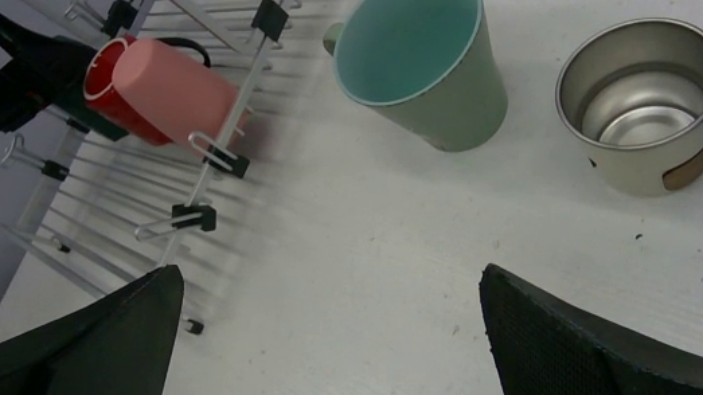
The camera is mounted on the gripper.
Which should be considered farther from the gripper's fingertips, the red cup at (102, 97) or the light blue mug at (413, 53)?
(A) the light blue mug (B) the red cup
B
In the picture, do the jaws of the gripper sit to the left or to the right of the pink cup at (183, 97)?
(A) left (B) right
B
If the gripper moves 640 millimetres straight forward, do its fingertips overshoot the position level with the pink cup at (183, 97)?
(A) Yes (B) No
A
